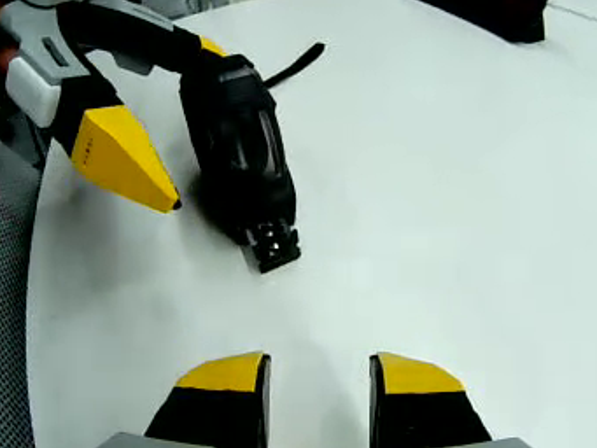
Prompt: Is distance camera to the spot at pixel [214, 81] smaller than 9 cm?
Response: no

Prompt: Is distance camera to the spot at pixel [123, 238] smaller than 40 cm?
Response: yes

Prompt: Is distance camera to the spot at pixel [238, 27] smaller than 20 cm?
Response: no

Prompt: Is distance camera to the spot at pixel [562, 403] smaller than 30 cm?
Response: yes

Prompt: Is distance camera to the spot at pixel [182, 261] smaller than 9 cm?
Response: no

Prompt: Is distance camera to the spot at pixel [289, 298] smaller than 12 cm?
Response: no

